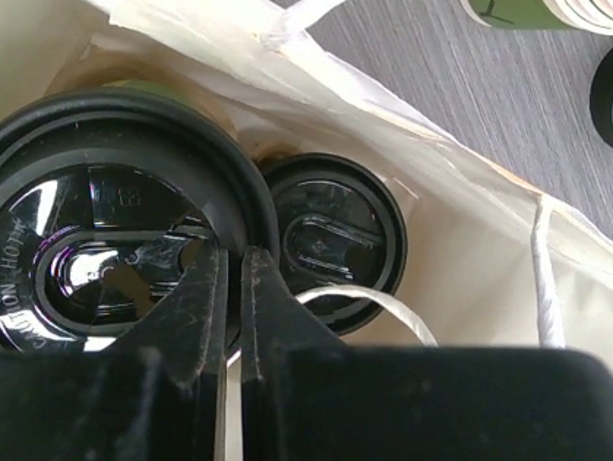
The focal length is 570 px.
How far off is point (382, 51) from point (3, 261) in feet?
1.008

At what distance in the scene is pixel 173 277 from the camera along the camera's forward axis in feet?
0.465

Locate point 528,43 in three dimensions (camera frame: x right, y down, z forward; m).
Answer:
(0.155, -0.131, 0.407)

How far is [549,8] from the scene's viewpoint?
0.975 ft

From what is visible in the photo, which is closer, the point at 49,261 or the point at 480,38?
the point at 49,261

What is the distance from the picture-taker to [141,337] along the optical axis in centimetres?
8.3

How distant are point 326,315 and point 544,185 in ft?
0.866

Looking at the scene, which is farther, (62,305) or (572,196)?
(572,196)

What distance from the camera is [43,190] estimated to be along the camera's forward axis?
126mm

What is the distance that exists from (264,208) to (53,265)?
0.174 ft

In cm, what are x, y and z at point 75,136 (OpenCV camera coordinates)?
(-5.4, -2.2, 12.7)

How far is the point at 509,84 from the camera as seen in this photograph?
0.411 m

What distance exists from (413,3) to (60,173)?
0.315m

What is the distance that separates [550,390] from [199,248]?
0.336 ft

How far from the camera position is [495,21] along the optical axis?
0.367 meters

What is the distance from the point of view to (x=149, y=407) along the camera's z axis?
37mm

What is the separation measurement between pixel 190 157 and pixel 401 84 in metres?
0.283

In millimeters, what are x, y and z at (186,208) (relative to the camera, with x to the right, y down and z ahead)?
(-29, -5, 136)

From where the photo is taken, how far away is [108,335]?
141 millimetres

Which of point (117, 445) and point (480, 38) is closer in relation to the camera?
point (117, 445)

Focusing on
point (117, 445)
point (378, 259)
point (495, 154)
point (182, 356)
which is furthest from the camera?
point (495, 154)

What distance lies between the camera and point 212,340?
0.274ft

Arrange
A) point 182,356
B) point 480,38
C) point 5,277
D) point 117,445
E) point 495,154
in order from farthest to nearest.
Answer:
1. point 495,154
2. point 480,38
3. point 5,277
4. point 182,356
5. point 117,445
